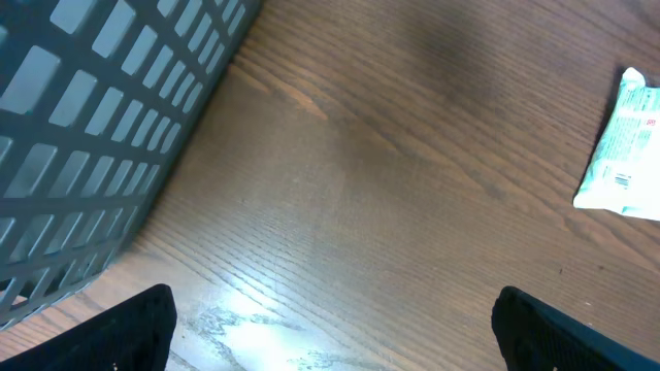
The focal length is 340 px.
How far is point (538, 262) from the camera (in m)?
0.311
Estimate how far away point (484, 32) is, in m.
0.322
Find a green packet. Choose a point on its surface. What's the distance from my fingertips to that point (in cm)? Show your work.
Where the fingertips would meet: at (329, 304), depth: about 9.5 cm
Green packet: at (620, 189), depth: about 31.5 cm
Ahead = object depth - fingertip depth = 31.5 - 9.5 = 22.0 cm
Right of the fingertips: about 27.4 cm
Down from the fingertips: about -3.1 cm
Total distance = sqrt(ahead^2 + right^2 + down^2) = sqrt(22.0^2 + 27.4^2 + (-3.1)^2) = 35.3 cm
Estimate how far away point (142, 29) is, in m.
0.165
